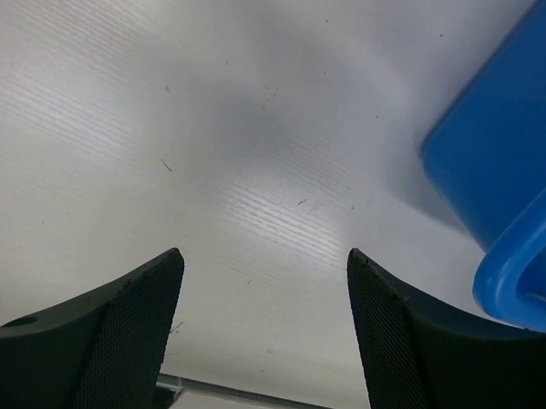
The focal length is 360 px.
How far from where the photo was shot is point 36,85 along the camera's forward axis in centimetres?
22.8

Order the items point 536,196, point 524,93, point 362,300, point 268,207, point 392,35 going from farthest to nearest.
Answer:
point 268,207, point 392,35, point 524,93, point 536,196, point 362,300

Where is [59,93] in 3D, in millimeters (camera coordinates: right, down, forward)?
(-138, -72, 232)

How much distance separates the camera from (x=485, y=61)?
0.882 ft

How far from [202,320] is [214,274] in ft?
0.218

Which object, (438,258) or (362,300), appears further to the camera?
(438,258)

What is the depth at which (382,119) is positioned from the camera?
28.2 cm

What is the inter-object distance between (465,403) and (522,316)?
0.184 meters

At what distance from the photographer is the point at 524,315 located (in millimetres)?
202

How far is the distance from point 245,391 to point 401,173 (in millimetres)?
346

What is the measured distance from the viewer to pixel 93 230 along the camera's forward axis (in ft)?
0.957

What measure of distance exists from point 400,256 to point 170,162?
0.248m

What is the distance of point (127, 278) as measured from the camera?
0.105m

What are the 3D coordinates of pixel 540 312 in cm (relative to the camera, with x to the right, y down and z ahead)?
(16.2, 6.5, 21.0)

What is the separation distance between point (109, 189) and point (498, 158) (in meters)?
0.268

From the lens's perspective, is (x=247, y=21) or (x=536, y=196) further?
(x=247, y=21)

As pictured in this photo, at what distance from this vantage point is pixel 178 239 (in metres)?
0.311

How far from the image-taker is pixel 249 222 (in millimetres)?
314

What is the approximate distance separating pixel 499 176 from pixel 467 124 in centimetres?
5.9

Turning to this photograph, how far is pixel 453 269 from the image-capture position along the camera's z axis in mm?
397

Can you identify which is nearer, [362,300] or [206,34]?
[362,300]

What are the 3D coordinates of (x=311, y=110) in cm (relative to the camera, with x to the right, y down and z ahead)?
(2.8, -7.0, 26.7)

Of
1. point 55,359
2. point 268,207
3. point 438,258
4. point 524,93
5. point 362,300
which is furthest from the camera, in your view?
point 438,258
